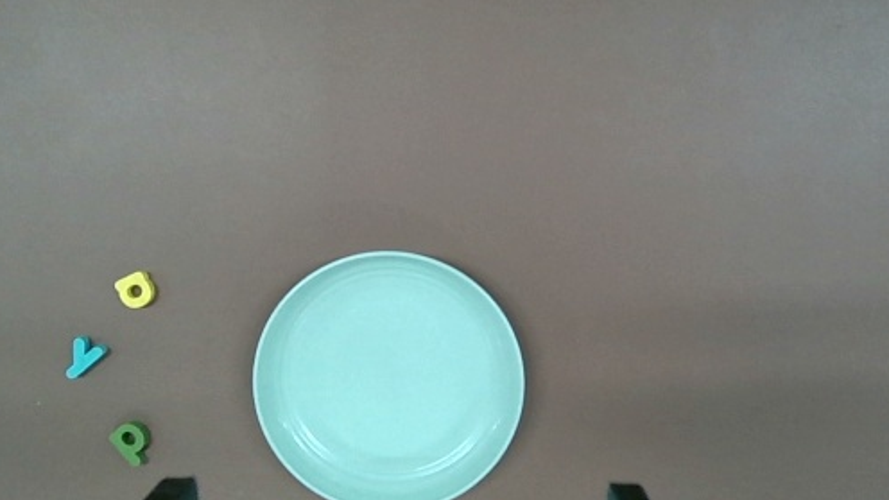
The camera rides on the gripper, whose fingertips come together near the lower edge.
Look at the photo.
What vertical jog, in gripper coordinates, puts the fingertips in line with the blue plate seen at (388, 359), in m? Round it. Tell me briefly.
It's 0.07 meters down in the gripper's frame.
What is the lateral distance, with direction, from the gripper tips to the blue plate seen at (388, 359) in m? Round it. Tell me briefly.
0.04 meters to the left.
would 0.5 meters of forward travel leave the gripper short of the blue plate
Nope
